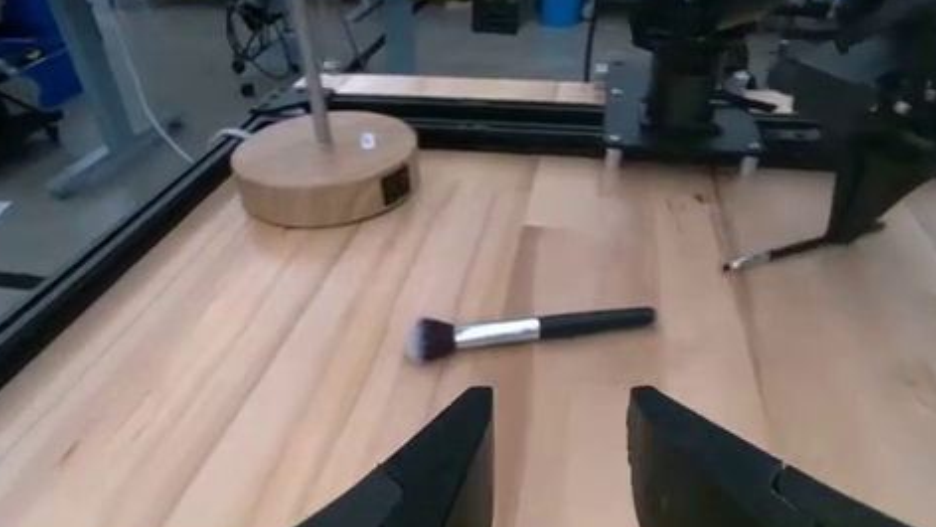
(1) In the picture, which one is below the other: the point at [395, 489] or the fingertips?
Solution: The point at [395, 489].
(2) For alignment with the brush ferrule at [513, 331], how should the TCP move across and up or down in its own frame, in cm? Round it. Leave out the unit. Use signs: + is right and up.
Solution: [-1, -8]
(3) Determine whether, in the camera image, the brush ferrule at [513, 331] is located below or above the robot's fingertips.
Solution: Above.
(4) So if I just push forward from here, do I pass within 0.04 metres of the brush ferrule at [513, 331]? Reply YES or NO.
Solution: NO.
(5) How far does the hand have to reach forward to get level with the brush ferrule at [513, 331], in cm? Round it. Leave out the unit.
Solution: 23
